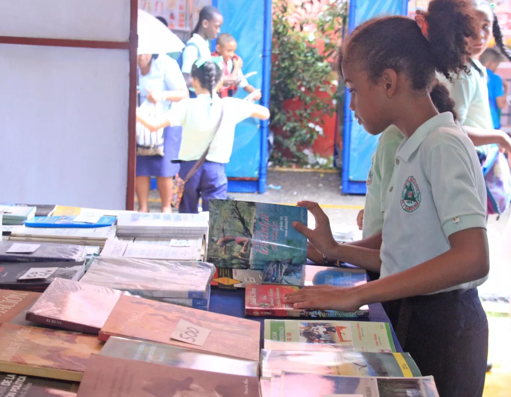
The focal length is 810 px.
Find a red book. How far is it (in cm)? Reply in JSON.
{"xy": [279, 308], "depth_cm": 139.9}
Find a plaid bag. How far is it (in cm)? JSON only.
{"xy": [191, 172], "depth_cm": 350.0}
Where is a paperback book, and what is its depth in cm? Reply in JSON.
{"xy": [169, 318], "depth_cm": 127.5}
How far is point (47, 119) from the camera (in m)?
2.434
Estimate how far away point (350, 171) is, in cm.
458.3
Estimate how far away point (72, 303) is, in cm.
128.4
